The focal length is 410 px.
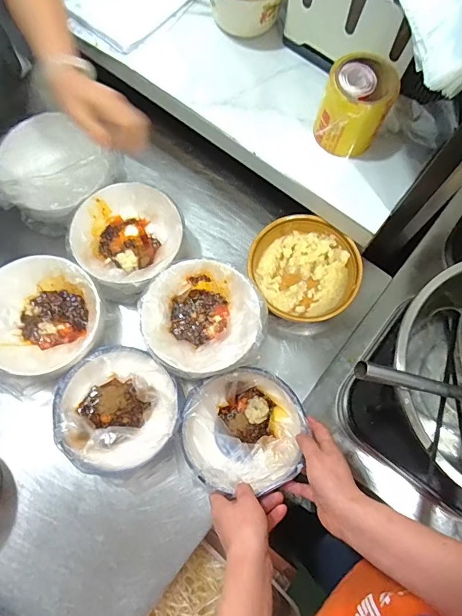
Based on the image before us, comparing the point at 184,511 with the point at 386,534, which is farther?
the point at 184,511

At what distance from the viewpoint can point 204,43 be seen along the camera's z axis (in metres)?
0.730

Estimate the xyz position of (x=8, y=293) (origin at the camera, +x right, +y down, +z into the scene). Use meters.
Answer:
(-0.332, -0.021, 0.620)

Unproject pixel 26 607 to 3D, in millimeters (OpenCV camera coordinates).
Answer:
(-282, 412, 546)

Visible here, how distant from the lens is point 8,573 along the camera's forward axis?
1.835 feet

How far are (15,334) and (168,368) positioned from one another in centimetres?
24.7

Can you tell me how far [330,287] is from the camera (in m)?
0.679

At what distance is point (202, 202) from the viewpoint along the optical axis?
0.751 metres

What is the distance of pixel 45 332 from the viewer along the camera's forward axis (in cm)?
64.4

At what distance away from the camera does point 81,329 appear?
0.644 meters

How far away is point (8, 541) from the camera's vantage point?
574 mm

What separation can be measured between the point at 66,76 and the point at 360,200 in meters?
0.440

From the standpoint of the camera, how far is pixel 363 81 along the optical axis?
58.3cm

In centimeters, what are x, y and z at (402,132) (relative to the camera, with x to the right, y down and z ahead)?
(26.5, -26.9, 65.4)

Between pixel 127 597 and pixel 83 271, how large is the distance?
0.469 metres

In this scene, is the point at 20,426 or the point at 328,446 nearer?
the point at 328,446

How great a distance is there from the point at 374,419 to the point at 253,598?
0.315m

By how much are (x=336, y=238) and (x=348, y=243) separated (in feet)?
0.081

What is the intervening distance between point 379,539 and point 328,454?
0.111 metres

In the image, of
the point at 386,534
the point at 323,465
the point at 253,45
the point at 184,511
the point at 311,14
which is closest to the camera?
the point at 386,534

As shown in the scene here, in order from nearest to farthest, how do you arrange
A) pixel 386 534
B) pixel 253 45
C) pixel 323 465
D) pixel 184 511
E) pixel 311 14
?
pixel 386 534, pixel 323 465, pixel 184 511, pixel 311 14, pixel 253 45

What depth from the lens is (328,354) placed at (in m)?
0.682
